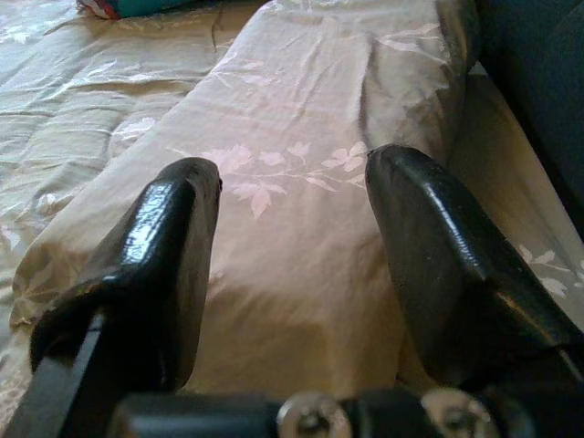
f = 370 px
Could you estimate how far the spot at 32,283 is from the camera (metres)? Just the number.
0.360
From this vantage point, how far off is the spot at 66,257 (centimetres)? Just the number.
33.3
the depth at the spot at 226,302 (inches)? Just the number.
10.7
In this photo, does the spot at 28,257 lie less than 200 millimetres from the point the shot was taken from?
no
